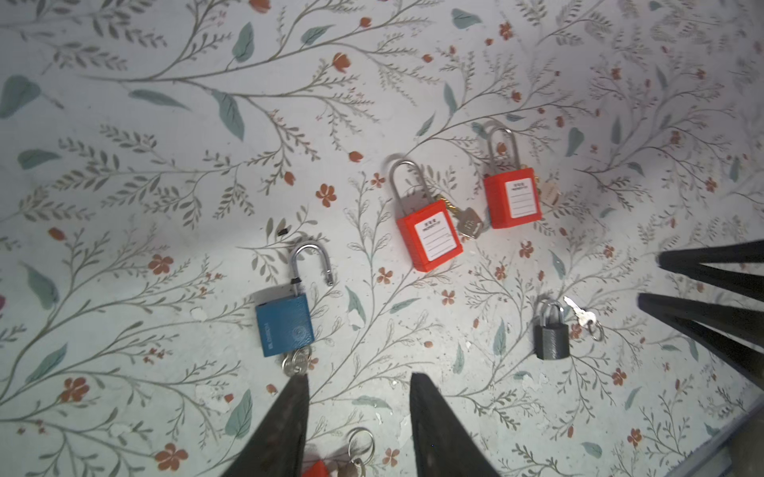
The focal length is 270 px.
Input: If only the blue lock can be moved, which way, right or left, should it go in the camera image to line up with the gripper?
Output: right
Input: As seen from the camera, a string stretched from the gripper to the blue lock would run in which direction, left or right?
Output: left
